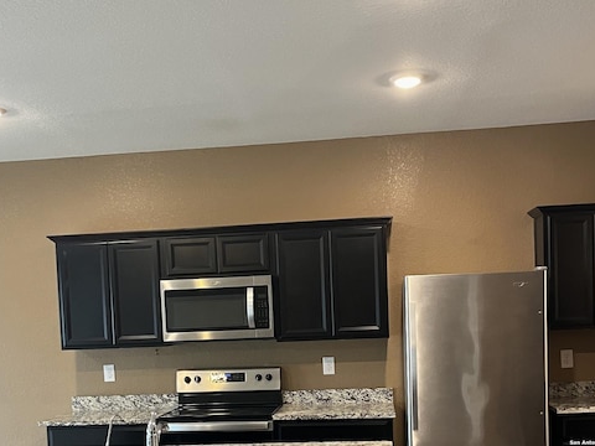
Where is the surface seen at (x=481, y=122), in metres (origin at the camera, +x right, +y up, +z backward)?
(1.20, 0.66, -4.23)

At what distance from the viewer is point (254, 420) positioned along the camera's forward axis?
13.0 feet

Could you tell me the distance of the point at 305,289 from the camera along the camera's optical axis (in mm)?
4157

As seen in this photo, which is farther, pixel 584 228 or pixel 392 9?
pixel 584 228

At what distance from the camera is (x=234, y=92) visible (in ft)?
10.6

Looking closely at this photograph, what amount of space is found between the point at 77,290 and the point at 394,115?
2377 millimetres

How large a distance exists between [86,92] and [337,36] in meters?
1.33

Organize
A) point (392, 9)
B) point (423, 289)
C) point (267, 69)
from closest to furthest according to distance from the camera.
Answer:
point (392, 9)
point (267, 69)
point (423, 289)

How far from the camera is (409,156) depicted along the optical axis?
14.6ft

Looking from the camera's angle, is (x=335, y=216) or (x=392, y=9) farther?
(x=335, y=216)

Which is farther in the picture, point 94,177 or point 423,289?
point 94,177

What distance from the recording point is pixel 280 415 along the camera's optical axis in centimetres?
400

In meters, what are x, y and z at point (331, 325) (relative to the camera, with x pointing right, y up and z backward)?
(0.22, -0.66, -4.15)

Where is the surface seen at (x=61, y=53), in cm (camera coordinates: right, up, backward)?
(-96, 69, -255)

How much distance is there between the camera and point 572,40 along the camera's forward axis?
2.71 m

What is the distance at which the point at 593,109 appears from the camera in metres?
4.06

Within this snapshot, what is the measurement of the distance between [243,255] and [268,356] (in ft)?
2.58

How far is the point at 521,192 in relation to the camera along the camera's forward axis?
4.41 m

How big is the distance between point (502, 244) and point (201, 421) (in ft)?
7.61

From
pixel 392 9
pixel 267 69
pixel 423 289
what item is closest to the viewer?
pixel 392 9

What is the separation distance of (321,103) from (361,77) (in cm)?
48

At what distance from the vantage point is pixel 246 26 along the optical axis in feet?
7.85

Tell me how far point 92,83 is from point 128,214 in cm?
175
